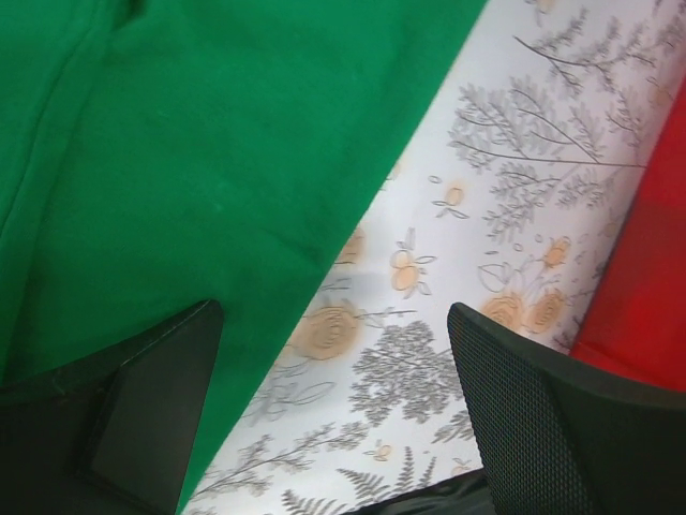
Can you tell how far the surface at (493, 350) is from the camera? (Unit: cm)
10.6
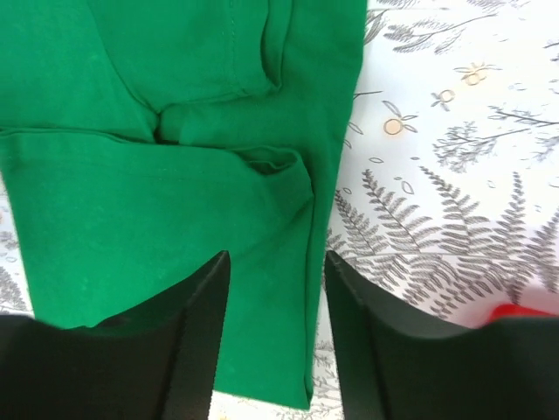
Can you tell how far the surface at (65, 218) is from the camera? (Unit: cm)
23.9
